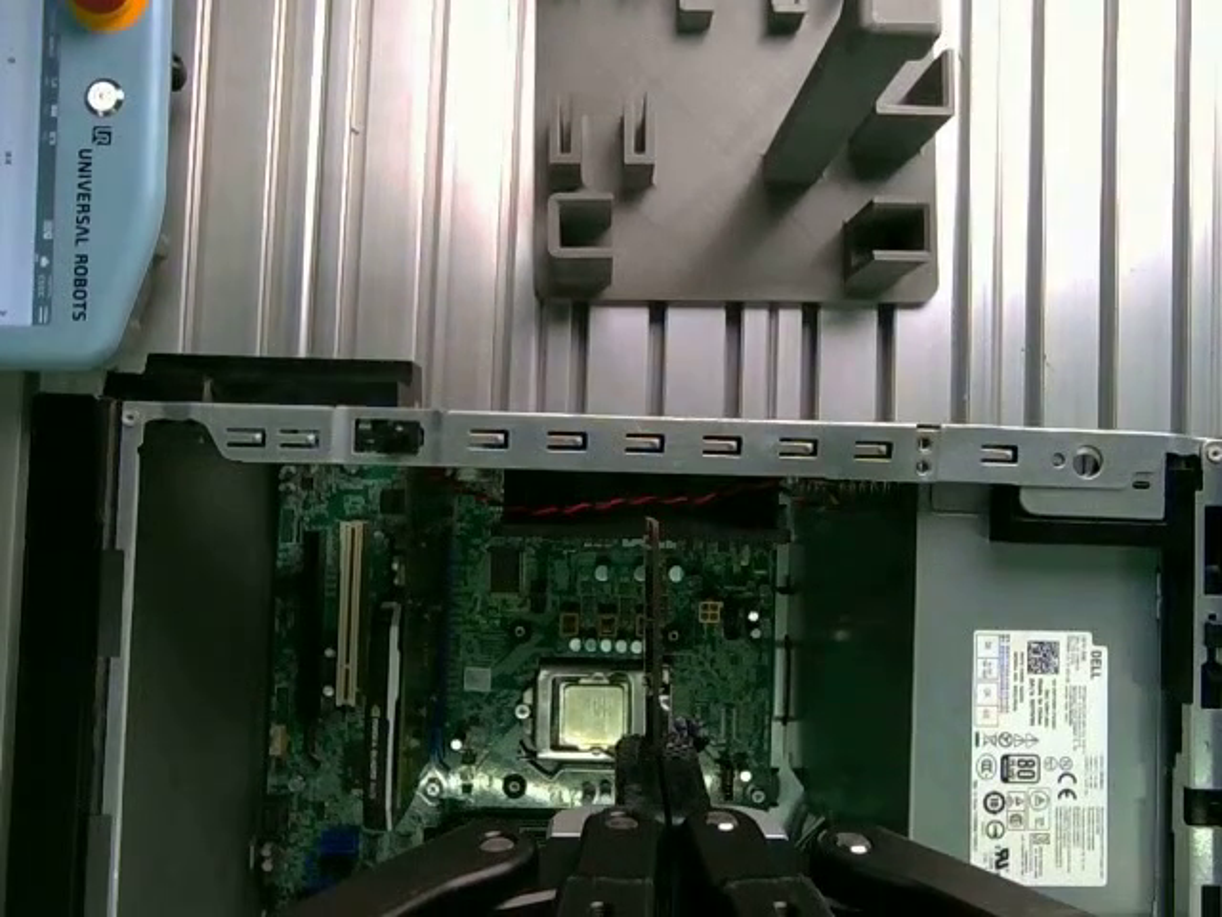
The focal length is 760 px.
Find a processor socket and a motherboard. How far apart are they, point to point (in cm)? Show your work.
Processor socket: at (587, 702), depth ≈ 36.2 cm
Motherboard: at (461, 650), depth ≈ 36.8 cm
Gap across the image ≈ 6.6 cm
Depth gap = 36.8 - 36.2 = 0.6 cm
Distance = sqrt(gap across the image^2 + depth gap^2) = sqrt(6.6^2 + 0.6^2) = 6.6 cm
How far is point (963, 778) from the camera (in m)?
0.230
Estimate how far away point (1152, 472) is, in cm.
22.0
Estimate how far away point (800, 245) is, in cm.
38.6
